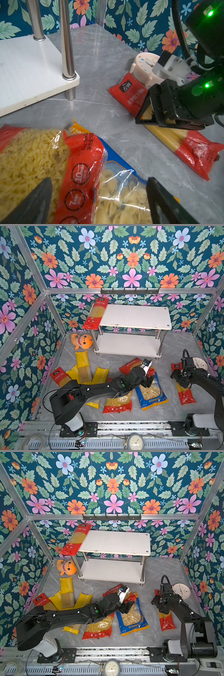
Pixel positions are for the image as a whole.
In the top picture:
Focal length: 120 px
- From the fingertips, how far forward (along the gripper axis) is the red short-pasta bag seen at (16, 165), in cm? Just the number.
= 5
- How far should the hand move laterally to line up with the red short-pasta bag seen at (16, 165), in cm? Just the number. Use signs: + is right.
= -11
